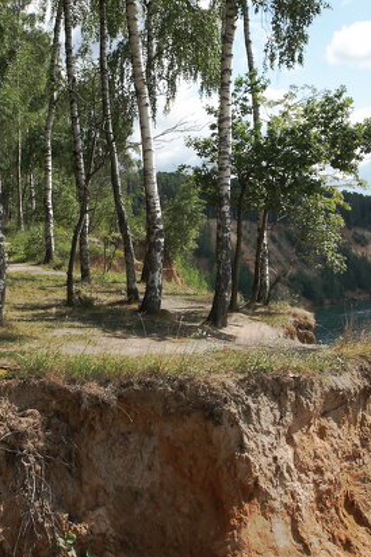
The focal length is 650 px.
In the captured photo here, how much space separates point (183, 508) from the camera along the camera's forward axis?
8317 millimetres

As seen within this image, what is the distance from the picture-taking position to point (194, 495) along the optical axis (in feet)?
27.4

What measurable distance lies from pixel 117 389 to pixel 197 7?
45.0 ft

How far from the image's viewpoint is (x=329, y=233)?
18.2 m

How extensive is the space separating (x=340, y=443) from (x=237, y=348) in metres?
2.18

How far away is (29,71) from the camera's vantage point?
27.2m

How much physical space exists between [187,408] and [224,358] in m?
1.51

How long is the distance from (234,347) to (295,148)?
7030 mm

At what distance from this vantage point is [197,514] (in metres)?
8.30

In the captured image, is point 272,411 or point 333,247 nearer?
point 272,411

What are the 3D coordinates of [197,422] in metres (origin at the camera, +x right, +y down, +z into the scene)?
(0.15, 1.81, 8.34)

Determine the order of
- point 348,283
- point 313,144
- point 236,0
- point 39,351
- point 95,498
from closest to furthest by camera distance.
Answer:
1. point 95,498
2. point 39,351
3. point 236,0
4. point 313,144
5. point 348,283

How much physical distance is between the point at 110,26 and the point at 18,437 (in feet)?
50.9

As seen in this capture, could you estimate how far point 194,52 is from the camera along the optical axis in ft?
62.8

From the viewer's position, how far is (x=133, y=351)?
34.7 feet

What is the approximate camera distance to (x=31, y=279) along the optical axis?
20.0 m

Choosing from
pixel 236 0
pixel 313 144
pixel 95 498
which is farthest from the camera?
pixel 313 144

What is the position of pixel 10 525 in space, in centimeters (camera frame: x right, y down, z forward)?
(-192, 271, 739)

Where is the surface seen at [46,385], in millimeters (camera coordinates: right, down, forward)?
(-1689, 1301, 8111)

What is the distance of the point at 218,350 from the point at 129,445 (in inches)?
105

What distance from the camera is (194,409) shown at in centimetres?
835

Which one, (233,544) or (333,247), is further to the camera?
(333,247)

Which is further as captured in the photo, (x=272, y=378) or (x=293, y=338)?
(x=293, y=338)
